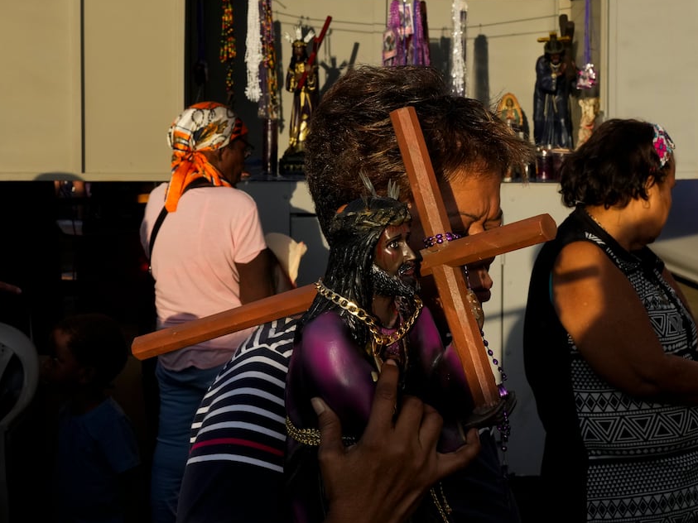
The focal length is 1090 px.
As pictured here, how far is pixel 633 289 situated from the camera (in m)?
2.58

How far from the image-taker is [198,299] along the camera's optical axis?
13.3ft

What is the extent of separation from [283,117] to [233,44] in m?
0.78

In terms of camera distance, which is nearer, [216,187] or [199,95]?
[216,187]

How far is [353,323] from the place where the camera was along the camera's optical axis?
126cm

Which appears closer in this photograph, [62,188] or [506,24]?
[506,24]

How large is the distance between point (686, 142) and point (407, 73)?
414 cm

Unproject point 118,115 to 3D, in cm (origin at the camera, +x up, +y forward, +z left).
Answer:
(70, 527, 110)

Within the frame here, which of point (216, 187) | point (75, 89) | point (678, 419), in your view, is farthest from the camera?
point (75, 89)

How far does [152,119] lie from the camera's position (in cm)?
529

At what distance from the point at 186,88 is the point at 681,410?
3743mm

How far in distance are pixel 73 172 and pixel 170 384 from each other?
1675mm

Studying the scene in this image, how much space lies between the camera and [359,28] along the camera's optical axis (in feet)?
23.7

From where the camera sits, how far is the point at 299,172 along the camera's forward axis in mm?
6492

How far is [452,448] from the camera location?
4.04ft

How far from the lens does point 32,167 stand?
525 centimetres

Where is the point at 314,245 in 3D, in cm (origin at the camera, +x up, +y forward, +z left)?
(8, 552, 17)

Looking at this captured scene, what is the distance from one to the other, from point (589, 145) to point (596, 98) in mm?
3517

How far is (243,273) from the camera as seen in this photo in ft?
13.2

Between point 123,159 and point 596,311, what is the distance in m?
3.27

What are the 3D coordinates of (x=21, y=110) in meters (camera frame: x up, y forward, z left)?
(0.72, 5.22, 1.55)

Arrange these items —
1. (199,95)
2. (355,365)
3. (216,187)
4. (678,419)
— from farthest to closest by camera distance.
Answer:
(199,95), (216,187), (678,419), (355,365)
